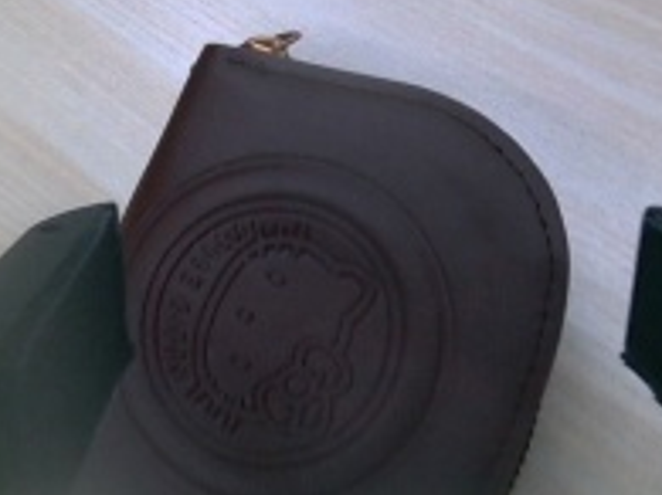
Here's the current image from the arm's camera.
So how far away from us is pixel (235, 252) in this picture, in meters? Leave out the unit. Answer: 0.139
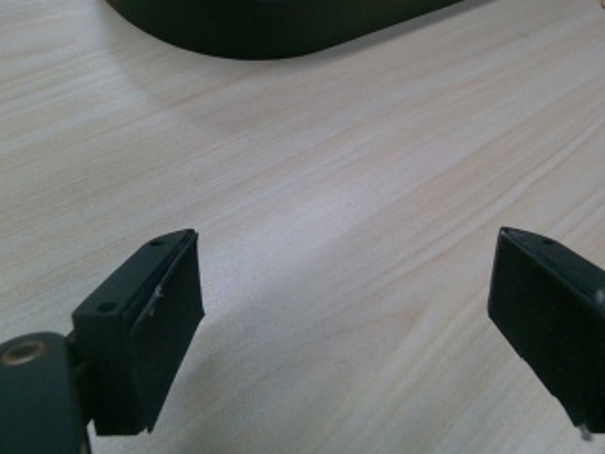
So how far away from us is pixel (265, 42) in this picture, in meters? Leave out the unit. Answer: 0.176
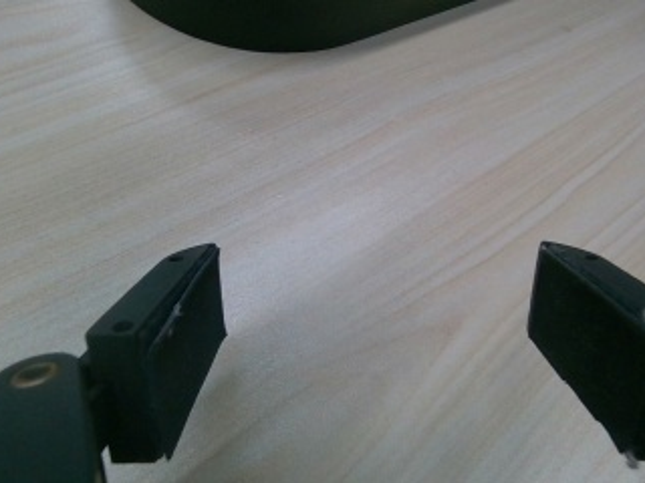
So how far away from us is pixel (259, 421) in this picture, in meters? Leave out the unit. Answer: 0.117
